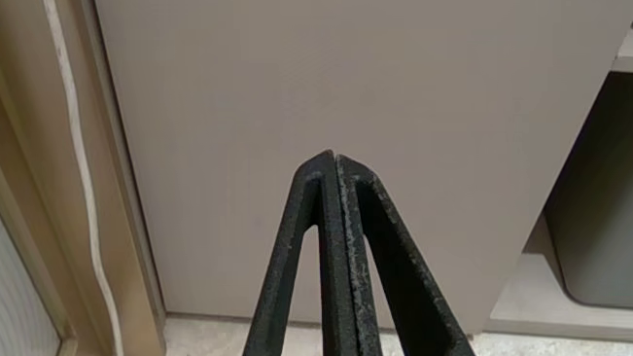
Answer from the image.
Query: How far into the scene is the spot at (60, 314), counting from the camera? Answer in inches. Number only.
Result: 26.9
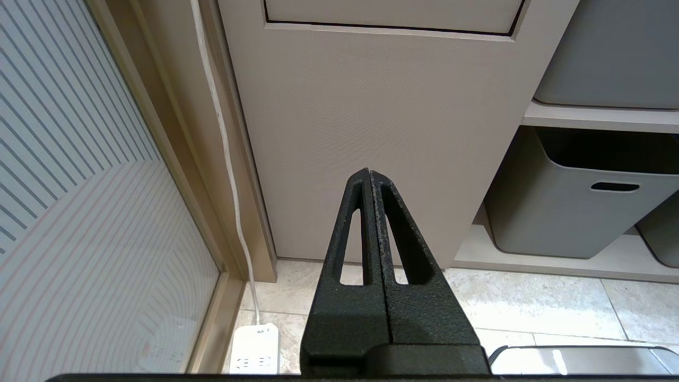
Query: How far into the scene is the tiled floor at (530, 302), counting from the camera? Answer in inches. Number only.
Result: 31.1
